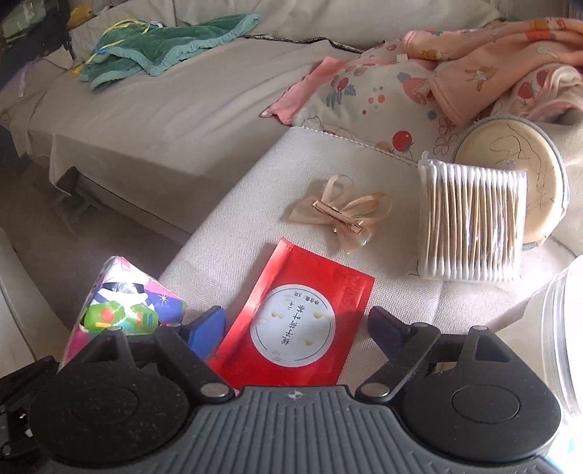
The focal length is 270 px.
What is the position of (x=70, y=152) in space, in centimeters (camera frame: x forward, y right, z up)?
(54.2, -63.9, 26.6)

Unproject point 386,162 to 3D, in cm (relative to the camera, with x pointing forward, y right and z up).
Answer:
(22.8, 8.2, 7.6)

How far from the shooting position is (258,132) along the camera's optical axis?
0.37m

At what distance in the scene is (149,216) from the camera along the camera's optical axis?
0.61 metres

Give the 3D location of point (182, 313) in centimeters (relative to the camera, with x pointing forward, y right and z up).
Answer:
(14.4, -6.5, -3.8)

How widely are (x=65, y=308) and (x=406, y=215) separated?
1015mm

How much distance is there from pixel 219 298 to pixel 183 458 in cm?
13.4

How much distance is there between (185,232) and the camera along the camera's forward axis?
57.1 centimetres

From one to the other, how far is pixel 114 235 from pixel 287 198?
864 millimetres

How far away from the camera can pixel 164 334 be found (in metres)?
0.08

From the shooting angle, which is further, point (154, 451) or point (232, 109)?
point (232, 109)

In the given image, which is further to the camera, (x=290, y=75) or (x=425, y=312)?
(x=290, y=75)

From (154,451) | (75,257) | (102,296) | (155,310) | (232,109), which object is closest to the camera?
(154,451)

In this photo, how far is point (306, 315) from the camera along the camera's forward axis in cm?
15.5

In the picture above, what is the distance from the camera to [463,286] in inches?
6.43

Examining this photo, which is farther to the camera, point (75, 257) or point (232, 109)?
point (75, 257)

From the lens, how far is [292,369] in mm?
139

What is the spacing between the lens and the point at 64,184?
0.64 metres

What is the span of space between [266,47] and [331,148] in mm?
570

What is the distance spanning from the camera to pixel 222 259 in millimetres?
180

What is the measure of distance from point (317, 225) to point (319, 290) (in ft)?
0.17

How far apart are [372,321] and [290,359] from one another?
0.05 metres

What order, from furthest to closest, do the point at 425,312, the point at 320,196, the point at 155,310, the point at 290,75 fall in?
the point at 290,75
the point at 320,196
the point at 425,312
the point at 155,310
